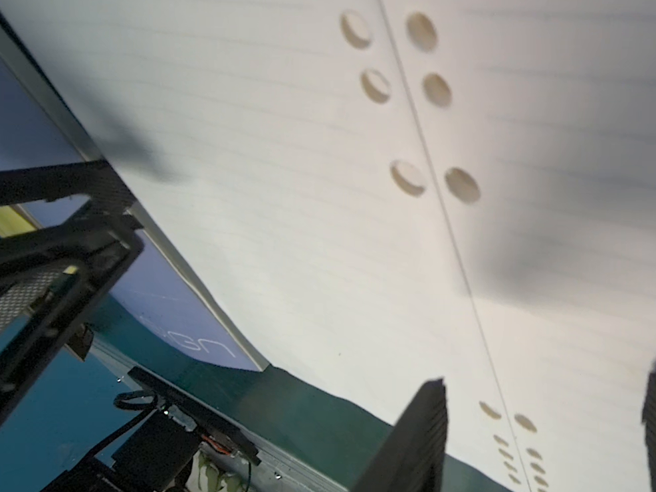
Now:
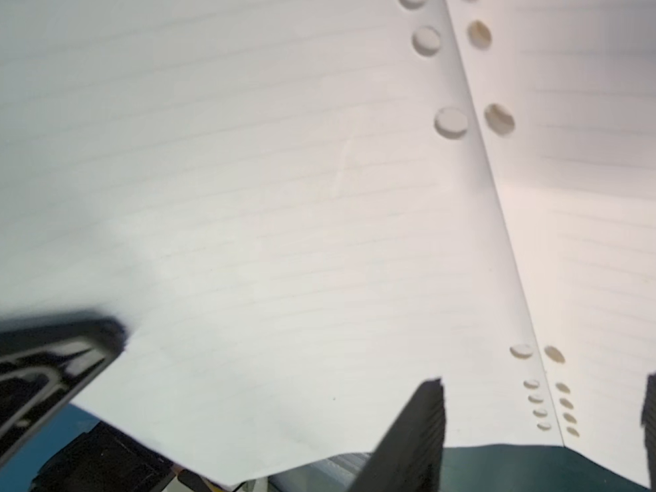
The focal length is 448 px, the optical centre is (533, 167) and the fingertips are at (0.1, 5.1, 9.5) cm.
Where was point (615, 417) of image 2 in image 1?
[584, 488]
